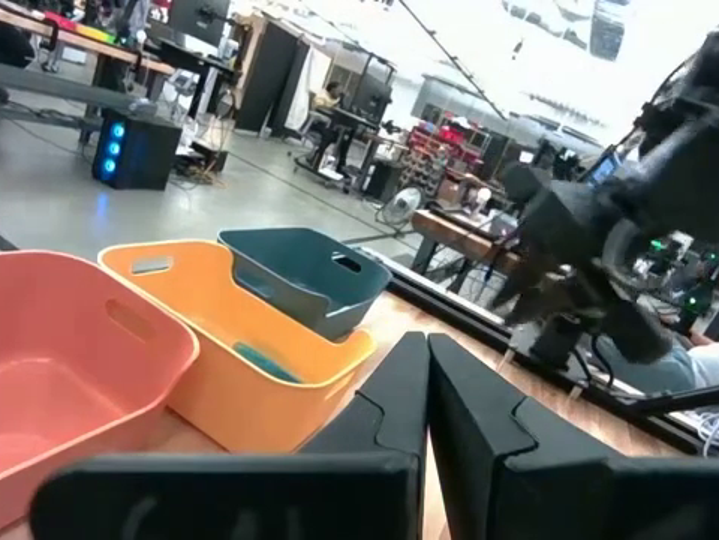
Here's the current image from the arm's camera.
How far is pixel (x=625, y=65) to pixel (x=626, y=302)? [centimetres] Roughly 500.5 cm.
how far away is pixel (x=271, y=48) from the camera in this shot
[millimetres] About 4384 mm.
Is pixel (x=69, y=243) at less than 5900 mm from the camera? yes
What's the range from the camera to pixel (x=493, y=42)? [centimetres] Around 466.5 cm.
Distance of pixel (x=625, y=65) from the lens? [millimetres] Pixel (x=625, y=65) sits about 4347 mm away.
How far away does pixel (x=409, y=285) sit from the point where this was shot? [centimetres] Around 84.2 cm.
